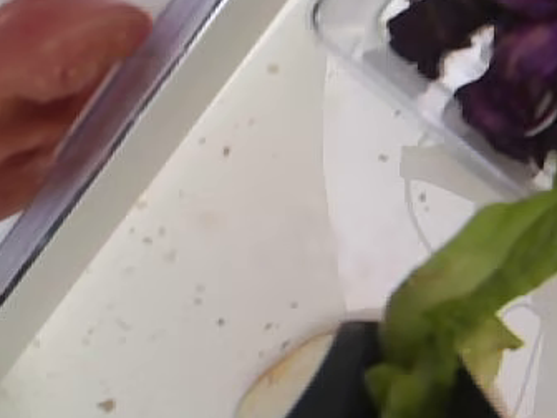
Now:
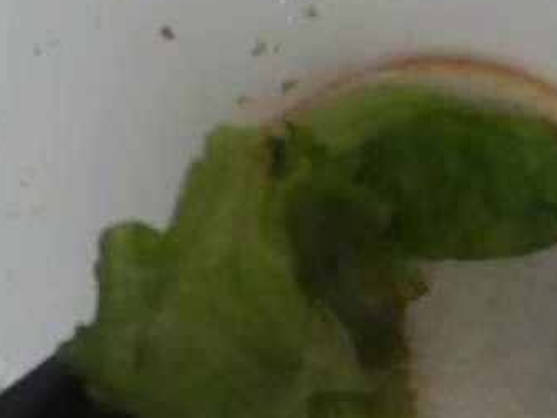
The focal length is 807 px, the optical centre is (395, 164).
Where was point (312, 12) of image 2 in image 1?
[292, 308]
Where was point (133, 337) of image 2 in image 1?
moved
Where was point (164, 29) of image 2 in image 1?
[217, 322]
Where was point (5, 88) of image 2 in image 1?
[134, 361]
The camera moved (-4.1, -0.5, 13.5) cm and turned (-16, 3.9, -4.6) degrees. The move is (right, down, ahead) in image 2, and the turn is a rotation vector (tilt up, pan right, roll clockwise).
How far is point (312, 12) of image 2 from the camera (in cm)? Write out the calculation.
In image 1: (292, 308)
Lens distortion: small
Without the rotation = (292, 308) rotated by (16, -3.9, 4.6) degrees = (234, 70)
Parallax in x = 234 - 312 = -78 px
Pixels from centre = 234 - 395 = -161 px
Depth = (focal length · move right - pixels from centre · move ahead) / parallax = (807 · (-4.1) - (-161) · 13.5) / (-78) = (-3308.7 - (-2173.5)) / (-78) = -1135.2 / (-78) = 14.6 cm
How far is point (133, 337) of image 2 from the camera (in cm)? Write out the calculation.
In image 1: it moved, so can't triangulate
Depth by eye ≈ 9.2 cm
